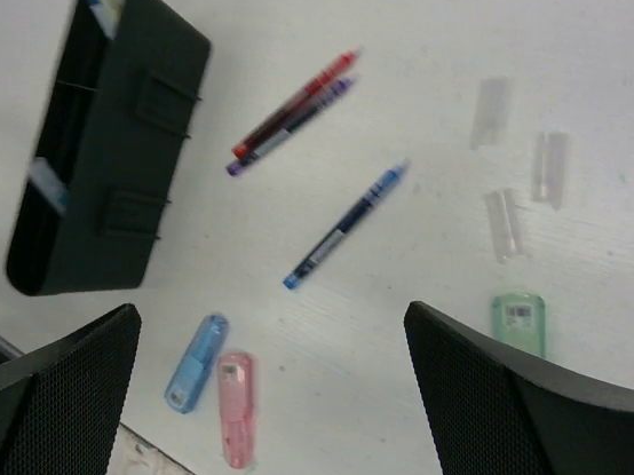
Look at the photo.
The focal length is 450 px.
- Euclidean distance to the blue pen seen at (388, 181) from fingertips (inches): 7.1
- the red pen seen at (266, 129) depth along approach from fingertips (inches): 8.3
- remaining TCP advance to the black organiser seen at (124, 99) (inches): 7.9
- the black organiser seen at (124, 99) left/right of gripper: left
